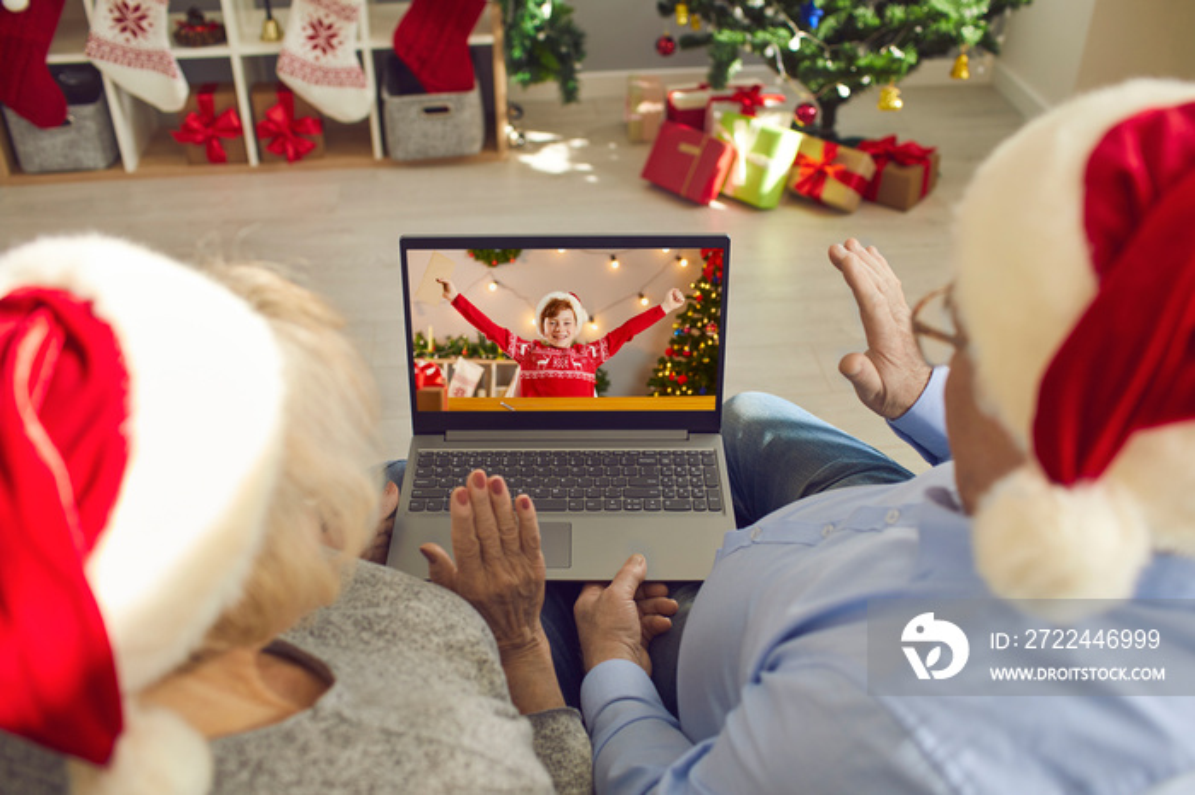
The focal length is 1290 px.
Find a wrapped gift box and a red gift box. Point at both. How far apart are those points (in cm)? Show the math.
Wrapped gift box: pixel (757, 159), depth ~ 304.4 cm
Red gift box: pixel (688, 162), depth ~ 310.4 cm
Offset across the image ~ 15.7 cm
Depth offset = 310.4 - 304.4 = 6.0 cm
Distance = sqrt(offset across the image**2 + depth offset**2) = sqrt(15.7**2 + 6.0**2) = 16.8 cm
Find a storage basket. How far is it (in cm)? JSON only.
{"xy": [431, 121], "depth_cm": 325.4}
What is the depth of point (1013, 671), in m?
1.269
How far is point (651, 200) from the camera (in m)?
3.131
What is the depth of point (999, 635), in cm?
128.8
